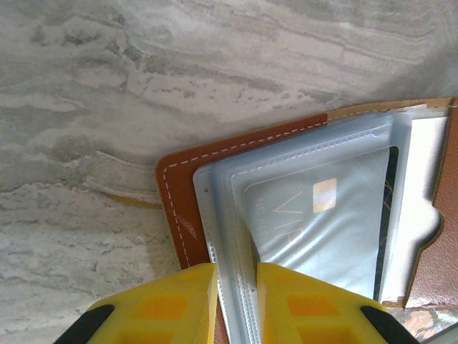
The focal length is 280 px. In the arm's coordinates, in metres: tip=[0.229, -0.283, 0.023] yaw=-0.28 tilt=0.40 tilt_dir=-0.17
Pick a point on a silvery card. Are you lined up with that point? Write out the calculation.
Silvery card: at (322, 236)
Spot straight below the gripper: (235, 277)
Error right in the image ≈ 0.032 m
Error up in the image ≈ 0.009 m
Image right, in the arm's axes = (cos(yaw), sin(yaw)) = (cos(-0.28), sin(-0.28)) = (0.961, -0.276)
Image up, in the arm's axes = (-sin(yaw), cos(yaw)) = (0.276, 0.961)
Move = error right × image right + error up × image up = 0.032 × (0.961, -0.276) + 0.009 × (0.276, 0.961) = (0.033, 0.000) m
New position = tip + move = (0.229, -0.283) + (0.033, 0.000) = (0.262, -0.283) m
Distance to move = √(0.033² + 0.000²) = 0.033 m
Lined up (within 0.02 m)? 0.033 ≥ 0.02, so no
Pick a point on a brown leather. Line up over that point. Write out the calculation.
Brown leather: at (176, 208)
Spot straight below the gripper: (235, 277)
Error right in the image ≈ -0.017 m
Error up in the image ≈ 0.029 m
Image right, in the arm's axes = (cos(yaw), sin(yaw)) = (cos(-0.28), sin(-0.28)) = (0.961, -0.276)
Image up, in the arm's axes = (-sin(yaw), cos(yaw)) = (0.276, 0.961)
Move = error right × image right + error up × image up = -0.017 × (0.961, -0.276) + 0.029 × (0.276, 0.961) = (-0.008, 0.033) m
New position = tip + move = (0.229, -0.283) + (-0.008, 0.033) = (0.221, -0.250) m
Distance to move = √((-0.008)² + 0.033²) = 0.034 m
Lined up already (within 0.02 m)? 0.034 ≥ 0.02, so no
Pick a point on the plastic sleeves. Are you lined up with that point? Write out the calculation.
Plastic sleeves: at (229, 216)
Spot straight below the gripper: (235, 277)
Error right in the image ≈ -0.002 m
Error up in the image ≈ 0.024 m
Image right, in the arm's axes = (cos(yaw), sin(yaw)) = (cos(-0.28), sin(-0.28)) = (0.961, -0.276)
Image up, in the arm's axes = (-sin(yaw), cos(yaw)) = (0.276, 0.961)
Move = error right × image right + error up × image up = -0.002 × (0.961, -0.276) + 0.024 × (0.276, 0.961) = (0.005, 0.024) m
New position = tip + move = (0.229, -0.283) + (0.005, 0.024) = (0.234, -0.259) m
Distance to move = √(0.005² + 0.024²) = 0.025 m
Lined up (within 0.02 m)? 0.025 ≥ 0.02, so no
